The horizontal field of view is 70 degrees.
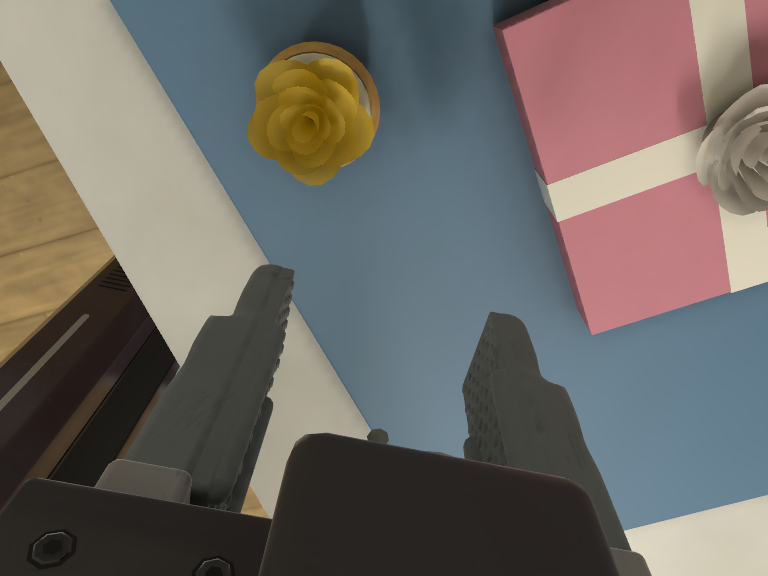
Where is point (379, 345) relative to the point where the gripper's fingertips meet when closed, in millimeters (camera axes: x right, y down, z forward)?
(-2, 16, 114)

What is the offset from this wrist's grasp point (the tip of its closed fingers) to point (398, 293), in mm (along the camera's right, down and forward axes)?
(7, -10, 99)

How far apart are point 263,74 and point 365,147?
0.124ft

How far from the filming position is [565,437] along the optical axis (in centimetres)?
11.2

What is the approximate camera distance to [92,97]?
22.6 cm

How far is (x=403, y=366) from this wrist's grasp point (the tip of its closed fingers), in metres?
0.123

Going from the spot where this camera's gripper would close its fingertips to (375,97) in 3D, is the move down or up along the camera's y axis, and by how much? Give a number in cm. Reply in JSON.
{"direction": "up", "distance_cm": 7.7}

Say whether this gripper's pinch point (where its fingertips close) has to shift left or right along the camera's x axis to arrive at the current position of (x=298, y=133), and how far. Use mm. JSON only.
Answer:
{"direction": "left", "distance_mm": 26}

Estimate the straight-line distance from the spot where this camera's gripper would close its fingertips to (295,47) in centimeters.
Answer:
9.7

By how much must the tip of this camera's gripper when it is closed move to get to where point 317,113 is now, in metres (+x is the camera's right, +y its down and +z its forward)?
(-0.021, -0.069, 0.019)

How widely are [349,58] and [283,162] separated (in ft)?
0.134

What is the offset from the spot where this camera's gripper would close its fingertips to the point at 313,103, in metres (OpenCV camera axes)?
(-0.022, -0.072, 0.018)

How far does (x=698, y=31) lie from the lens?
0.181 meters

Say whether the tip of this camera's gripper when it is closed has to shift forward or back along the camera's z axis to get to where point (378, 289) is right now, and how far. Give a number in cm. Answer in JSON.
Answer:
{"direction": "forward", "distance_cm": 9.9}

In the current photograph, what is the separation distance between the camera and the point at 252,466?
0.118 metres

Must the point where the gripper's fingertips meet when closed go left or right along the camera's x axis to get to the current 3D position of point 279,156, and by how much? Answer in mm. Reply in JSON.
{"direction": "left", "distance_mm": 33}

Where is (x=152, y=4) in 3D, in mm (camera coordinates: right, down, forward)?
(-85, -104, 201)

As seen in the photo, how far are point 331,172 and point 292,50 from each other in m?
0.041

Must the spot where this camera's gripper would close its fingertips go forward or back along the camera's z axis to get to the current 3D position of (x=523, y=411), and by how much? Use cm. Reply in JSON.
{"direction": "back", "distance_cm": 4.1}

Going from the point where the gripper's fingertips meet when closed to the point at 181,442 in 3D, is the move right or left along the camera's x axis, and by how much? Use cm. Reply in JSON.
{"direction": "left", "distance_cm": 3.2}
